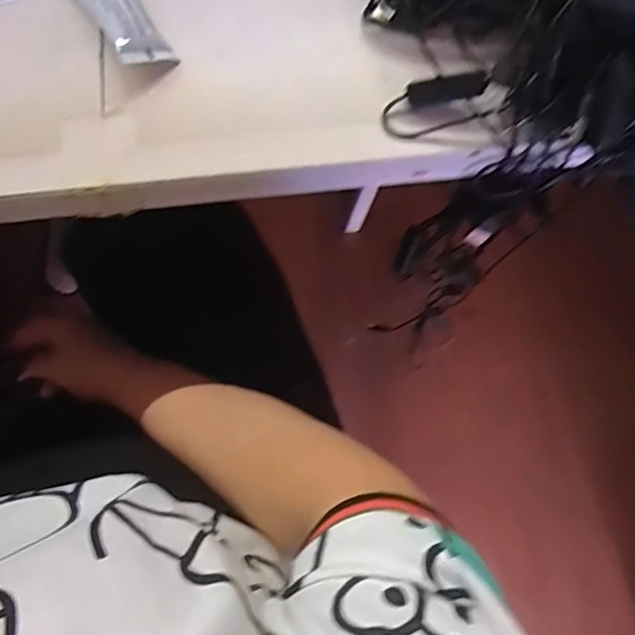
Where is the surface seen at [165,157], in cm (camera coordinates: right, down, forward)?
(-8.6, -9.1, 29.9)

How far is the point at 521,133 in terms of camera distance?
0.328 meters

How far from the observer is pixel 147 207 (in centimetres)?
32.6

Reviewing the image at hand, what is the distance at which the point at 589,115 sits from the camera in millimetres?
303

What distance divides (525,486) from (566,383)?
20.5 cm

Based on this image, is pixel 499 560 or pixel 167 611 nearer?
pixel 167 611

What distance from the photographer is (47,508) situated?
27.1 centimetres

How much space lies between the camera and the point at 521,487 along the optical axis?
110.1 cm

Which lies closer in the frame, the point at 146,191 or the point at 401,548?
the point at 401,548

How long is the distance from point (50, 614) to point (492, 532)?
3.359ft

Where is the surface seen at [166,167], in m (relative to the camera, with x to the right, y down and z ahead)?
(-0.085, -0.085, 0.299)

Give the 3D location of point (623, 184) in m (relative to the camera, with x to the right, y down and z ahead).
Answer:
(0.182, -0.082, 0.350)

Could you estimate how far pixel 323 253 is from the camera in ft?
3.703

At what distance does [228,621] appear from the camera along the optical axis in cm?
21.2

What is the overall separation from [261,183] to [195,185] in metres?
0.039

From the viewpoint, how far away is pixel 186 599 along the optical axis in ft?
0.721

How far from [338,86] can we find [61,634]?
0.302m

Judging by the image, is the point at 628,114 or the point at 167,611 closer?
the point at 167,611

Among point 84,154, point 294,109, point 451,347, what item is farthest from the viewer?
point 451,347

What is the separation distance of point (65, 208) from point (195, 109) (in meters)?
0.097

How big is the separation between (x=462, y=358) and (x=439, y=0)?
32.43 inches

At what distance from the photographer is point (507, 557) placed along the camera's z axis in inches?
42.85

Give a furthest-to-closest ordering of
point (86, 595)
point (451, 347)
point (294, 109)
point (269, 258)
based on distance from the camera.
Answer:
1. point (451, 347)
2. point (269, 258)
3. point (294, 109)
4. point (86, 595)
